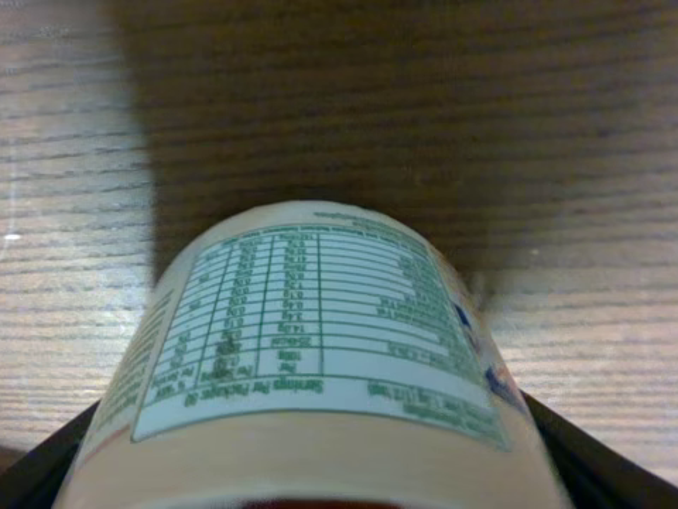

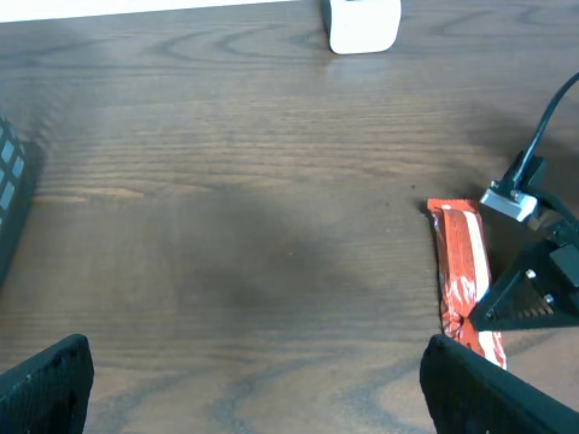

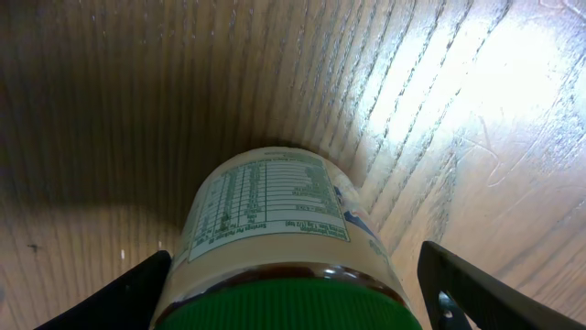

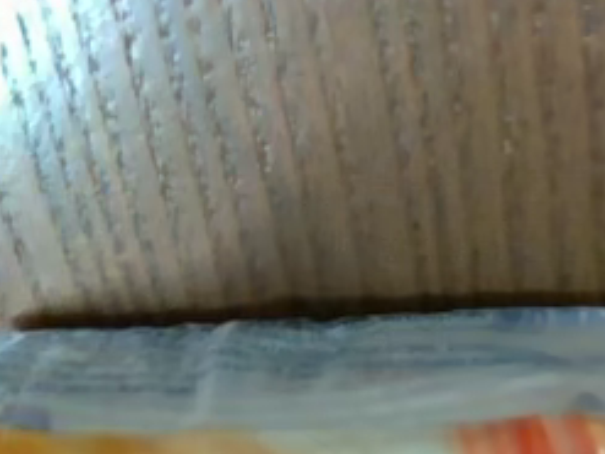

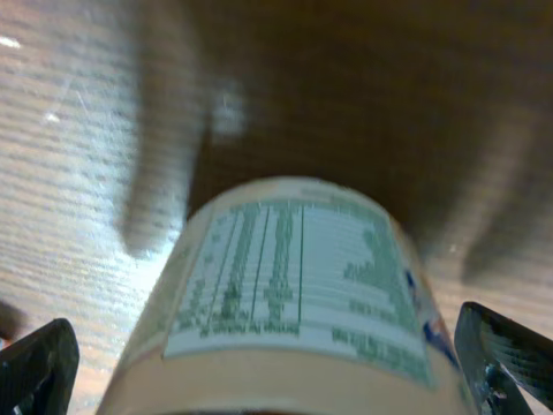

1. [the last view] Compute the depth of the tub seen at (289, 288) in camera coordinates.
Approximately 59 mm.
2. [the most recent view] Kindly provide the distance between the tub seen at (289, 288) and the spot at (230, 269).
Approximately 12 mm.
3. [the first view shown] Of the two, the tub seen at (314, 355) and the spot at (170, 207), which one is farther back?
The spot at (170, 207).
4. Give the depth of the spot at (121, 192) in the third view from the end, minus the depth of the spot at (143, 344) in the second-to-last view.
33 mm.
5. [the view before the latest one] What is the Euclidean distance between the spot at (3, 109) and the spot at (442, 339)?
Approximately 52 mm.
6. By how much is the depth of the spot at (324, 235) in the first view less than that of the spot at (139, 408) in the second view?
230 mm.
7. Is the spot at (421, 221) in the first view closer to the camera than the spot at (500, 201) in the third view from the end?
Yep.
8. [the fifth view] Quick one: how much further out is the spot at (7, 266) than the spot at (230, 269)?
Approximately 55 mm.
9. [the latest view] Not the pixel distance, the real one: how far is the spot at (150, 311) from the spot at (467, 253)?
Approximately 82 mm.
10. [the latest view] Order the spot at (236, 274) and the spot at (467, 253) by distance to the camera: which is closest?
The spot at (236, 274).
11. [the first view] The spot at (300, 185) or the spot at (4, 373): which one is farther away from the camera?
The spot at (4, 373).
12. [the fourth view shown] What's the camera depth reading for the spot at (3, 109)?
Approximately 85 mm.
